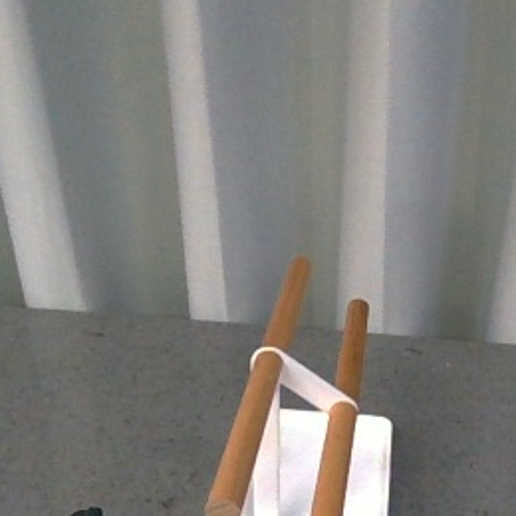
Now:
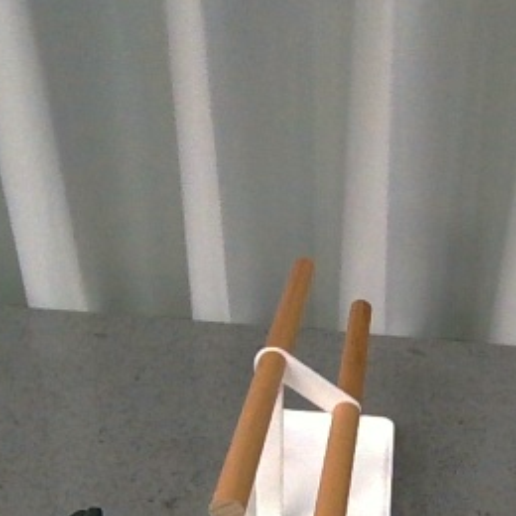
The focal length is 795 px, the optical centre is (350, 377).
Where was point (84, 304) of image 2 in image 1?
[81, 304]
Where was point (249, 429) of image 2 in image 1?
[245, 429]
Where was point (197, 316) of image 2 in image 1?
[195, 315]
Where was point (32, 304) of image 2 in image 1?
[30, 304]
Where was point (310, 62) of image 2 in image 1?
[307, 61]
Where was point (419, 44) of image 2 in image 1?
[416, 43]
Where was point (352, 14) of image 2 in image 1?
[348, 13]
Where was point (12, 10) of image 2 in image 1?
[8, 10]
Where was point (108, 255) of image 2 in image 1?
[105, 254]
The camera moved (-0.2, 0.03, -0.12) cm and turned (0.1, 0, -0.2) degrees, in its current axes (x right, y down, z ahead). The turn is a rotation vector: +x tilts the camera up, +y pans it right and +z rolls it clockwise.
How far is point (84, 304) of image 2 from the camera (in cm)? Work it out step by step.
In image 1: (81, 304)
Lens distortion: small
Corrected for the turn = (81, 304) rotated by (-0.1, 0, 0.2) degrees = (81, 304)
Shift in x = 81 − 84 = -3 px, too small to triangulate
Depth by eye ≈ 73.6 cm
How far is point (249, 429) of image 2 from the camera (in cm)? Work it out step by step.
In image 1: (245, 429)
Lens distortion: small
Corrected for the turn = (245, 429) rotated by (-0.1, 0, 0.2) degrees = (245, 430)
Shift in x = 245 − 249 = -4 px, too small to triangulate
Depth by eye ≈ 36.4 cm
